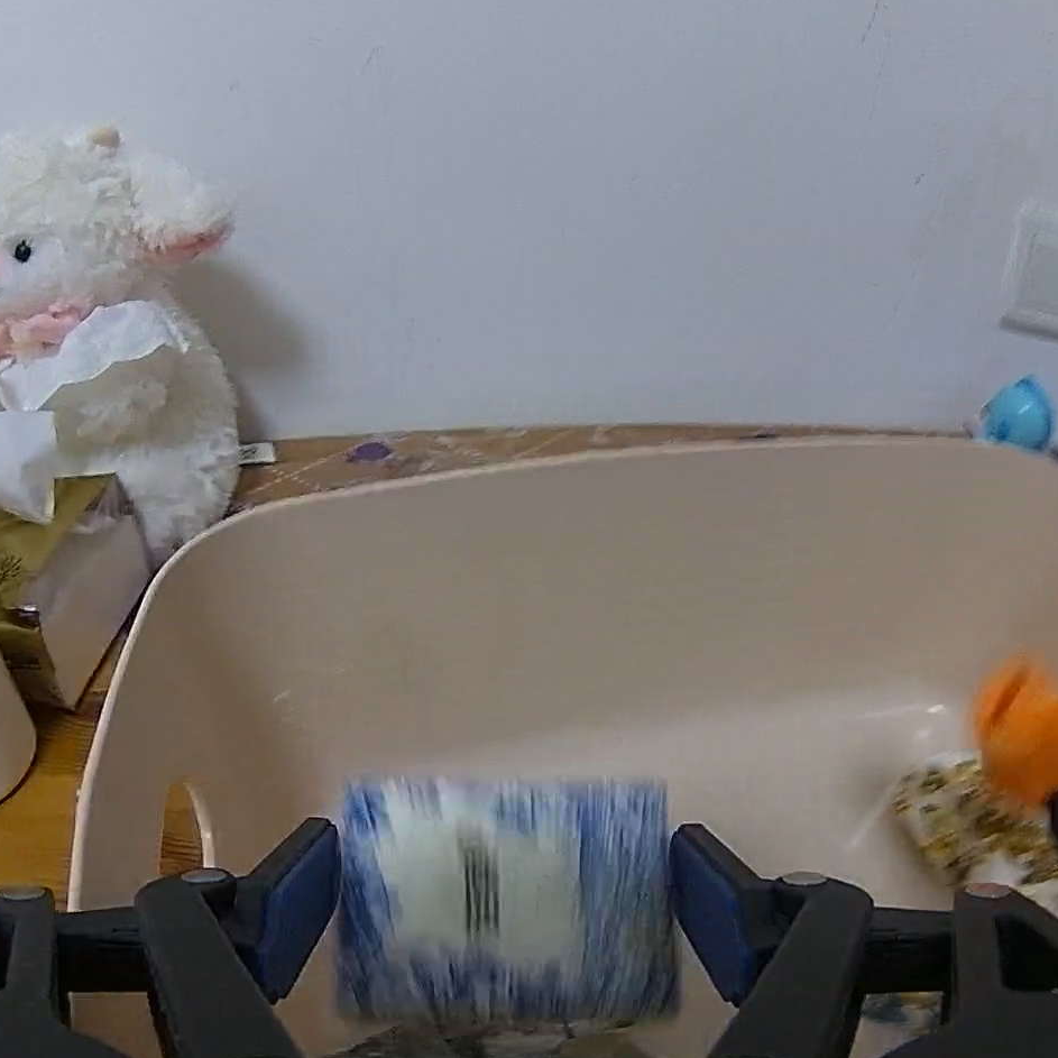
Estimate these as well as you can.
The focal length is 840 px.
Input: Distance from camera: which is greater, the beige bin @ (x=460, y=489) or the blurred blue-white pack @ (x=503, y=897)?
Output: beige bin
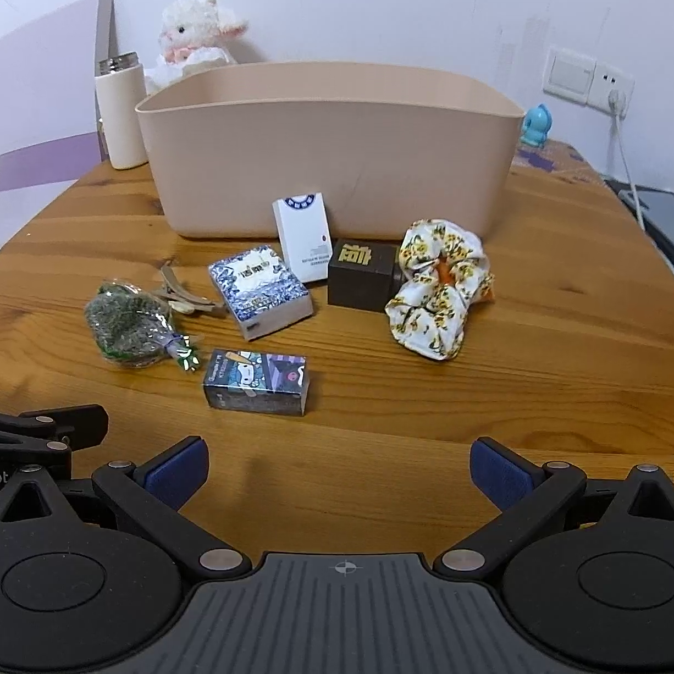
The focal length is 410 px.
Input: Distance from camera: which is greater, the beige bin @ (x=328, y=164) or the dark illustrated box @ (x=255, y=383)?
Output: beige bin
